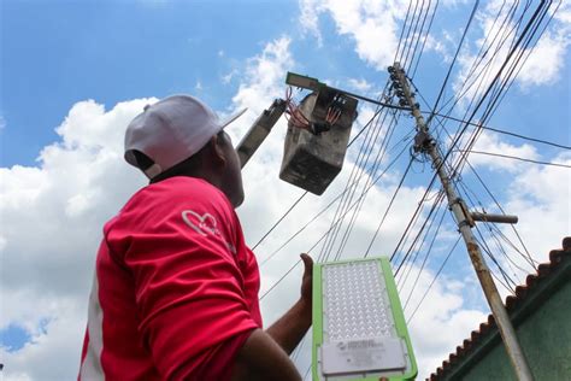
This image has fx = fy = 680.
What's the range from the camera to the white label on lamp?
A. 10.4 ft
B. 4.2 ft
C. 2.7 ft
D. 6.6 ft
B. 4.2 ft
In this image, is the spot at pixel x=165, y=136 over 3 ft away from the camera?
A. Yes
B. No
A. Yes
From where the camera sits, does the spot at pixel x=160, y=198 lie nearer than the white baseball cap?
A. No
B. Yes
B. Yes
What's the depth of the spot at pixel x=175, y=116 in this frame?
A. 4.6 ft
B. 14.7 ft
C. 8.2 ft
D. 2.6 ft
A. 4.6 ft
